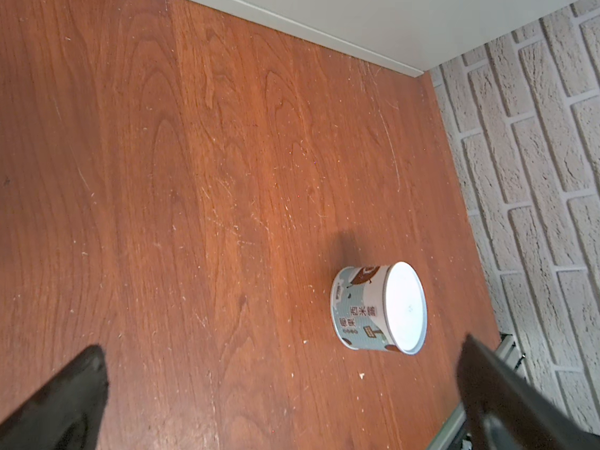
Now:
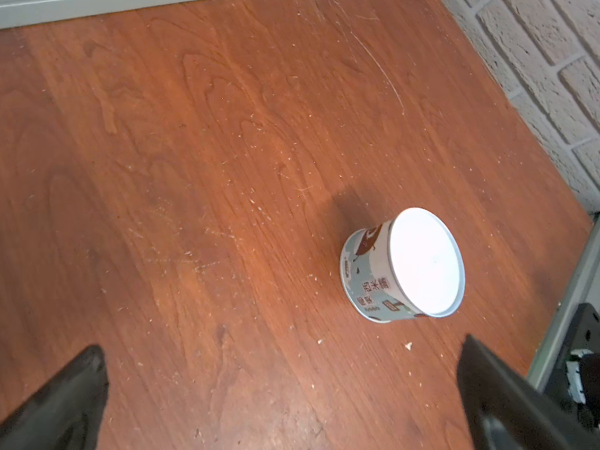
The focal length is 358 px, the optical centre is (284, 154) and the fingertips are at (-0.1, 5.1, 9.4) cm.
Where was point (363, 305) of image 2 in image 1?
[343, 327]
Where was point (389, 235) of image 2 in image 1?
[387, 274]
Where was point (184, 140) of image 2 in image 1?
[253, 137]
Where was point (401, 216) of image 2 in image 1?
[396, 264]
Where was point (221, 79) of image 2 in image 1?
[288, 102]
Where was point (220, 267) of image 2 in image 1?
[254, 248]
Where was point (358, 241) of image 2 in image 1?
[354, 273]
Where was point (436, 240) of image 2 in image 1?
[414, 294]
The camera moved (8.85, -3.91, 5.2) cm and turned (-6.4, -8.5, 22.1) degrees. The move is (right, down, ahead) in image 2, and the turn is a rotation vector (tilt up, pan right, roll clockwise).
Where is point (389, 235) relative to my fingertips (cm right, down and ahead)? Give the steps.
Same point in image 1: (387, 274)
Lens distortion: small
With the camera's turn undone = (387, 274) rotated by (6.4, 8.5, -22.1) degrees = (475, 179)
Shift in x = 475 − 389 = 86 px
Pixels from centre = 475 − 284 = 191 px
Depth = (focal length × move right − pixels from centre × move ahead) / shift = (358 × 8.85 − 191 × 5.2) / 86 = (3168.3 − 993.2) / 86 = 2175.1 / 86 = 25.3 cm
Right of the camera ≈ 7.4 cm
Down from the camera ≈ 5.3 cm
From the fingertips = (right, down, depth) − fingertips = (7.4, 5.3, 25.3) − (-0.1, 5.1, 9.4) = (7.5, 0.2, 15.9) cm
Between the fingers? no
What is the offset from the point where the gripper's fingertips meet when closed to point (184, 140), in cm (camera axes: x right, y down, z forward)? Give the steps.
Same point in image 1: (253, 137)
Lens distortion: small
With the camera's turn undone = (253, 137) rotated by (6.4, 8.5, -22.1) degrees = (293, 100)
Shift in x = 293 − 184 = 109 px
Pixels from centre = 293 − 284 = 9 px
Depth = (focal length × move right − pixels from centre × move ahead) / shift = (358 × 8.85 − 9 × 5.2) / 109 = (3168.3 − 46.8) / 109 = 3121.5 / 109 = 28.6 cm
Right of the camera = (x − centre x) × depth / focal length = (184 − 284) × 28.6 / 358 = -8.0 cm
Down from the camera = (y − centre y) × depth / focal length = (140 − 154) × 28.6 / 358 = -1.1 cm
From the fingertips = (right, down, depth) − fingertips = (-8.0, -1.1, 28.6) − (-0.1, 5.1, 9.4) = (-7.9, -6.2, 19.2) cm
Between the fingers? no
